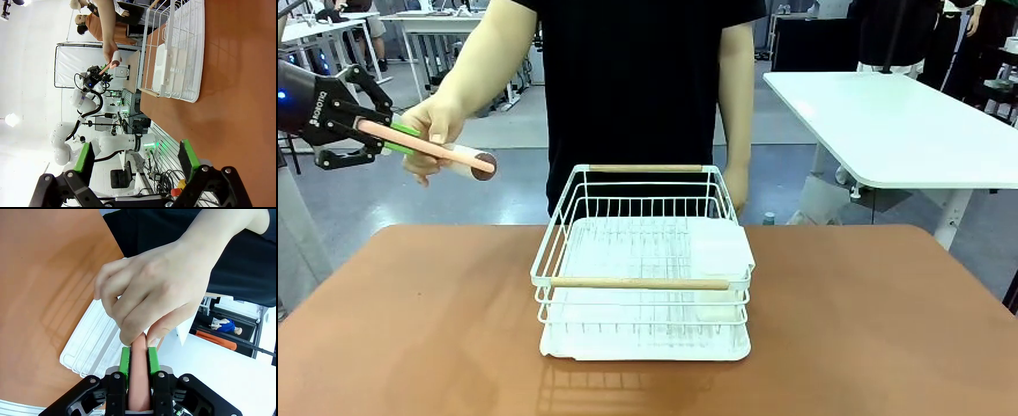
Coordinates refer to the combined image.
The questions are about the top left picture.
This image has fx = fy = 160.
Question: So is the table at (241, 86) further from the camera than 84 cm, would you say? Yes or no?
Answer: No

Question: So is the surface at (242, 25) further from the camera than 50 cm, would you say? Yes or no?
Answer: No

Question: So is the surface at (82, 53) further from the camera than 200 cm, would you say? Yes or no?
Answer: Yes

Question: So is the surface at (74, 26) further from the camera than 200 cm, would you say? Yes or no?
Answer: Yes

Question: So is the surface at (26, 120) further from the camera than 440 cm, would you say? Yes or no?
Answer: No

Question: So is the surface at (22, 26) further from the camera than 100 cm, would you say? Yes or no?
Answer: Yes

